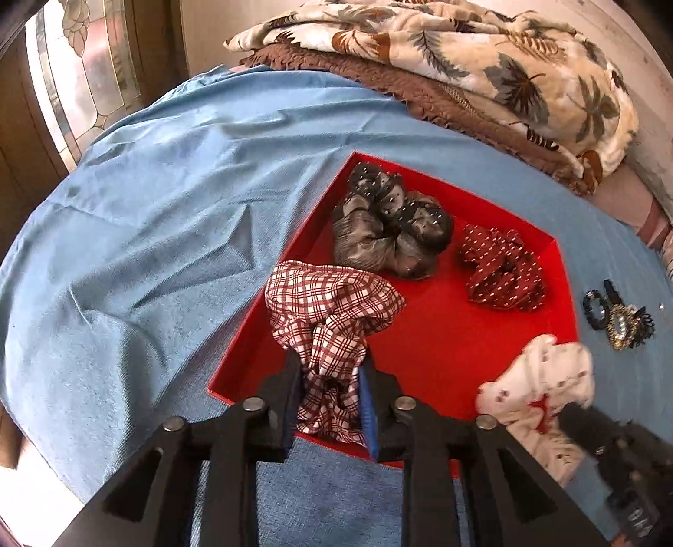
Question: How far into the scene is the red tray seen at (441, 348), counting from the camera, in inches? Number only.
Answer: 6.6

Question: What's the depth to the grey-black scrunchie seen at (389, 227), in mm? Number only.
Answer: 183

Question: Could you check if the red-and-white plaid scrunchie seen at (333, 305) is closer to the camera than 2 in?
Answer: no

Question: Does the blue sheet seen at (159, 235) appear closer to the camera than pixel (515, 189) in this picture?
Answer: yes

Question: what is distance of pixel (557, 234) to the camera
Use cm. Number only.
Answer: 27.7

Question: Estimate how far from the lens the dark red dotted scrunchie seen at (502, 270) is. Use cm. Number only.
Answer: 18.6

